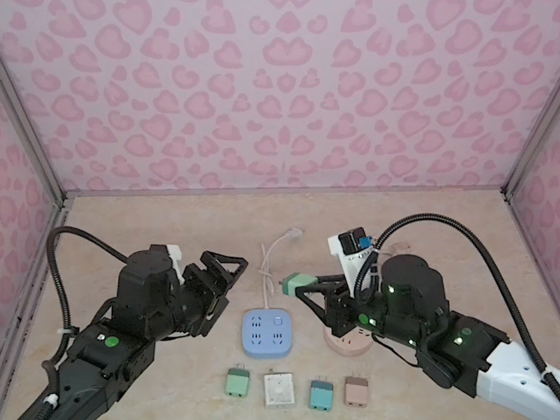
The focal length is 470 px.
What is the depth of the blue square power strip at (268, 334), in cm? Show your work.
Opposite edges: (268, 309), (268, 359)
True span ≈ 9.8 cm
Span in the image = 359 − 309 = 50 px
Distance = focal length × true span / span in the image = 470 × 9.8 / 50 = 92.1 cm
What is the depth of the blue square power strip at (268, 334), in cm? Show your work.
Opposite edges: (243, 334), (293, 334)
True span ≈ 10.0 cm
Span in the image = 293 − 243 = 50 px
Distance = focal length × true span / span in the image = 470 × 10.0 / 50 = 94.0 cm
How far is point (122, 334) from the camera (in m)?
0.580
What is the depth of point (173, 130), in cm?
112.4
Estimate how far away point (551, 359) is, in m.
0.936
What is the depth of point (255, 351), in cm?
93.0
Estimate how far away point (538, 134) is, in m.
1.111
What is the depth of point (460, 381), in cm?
55.4
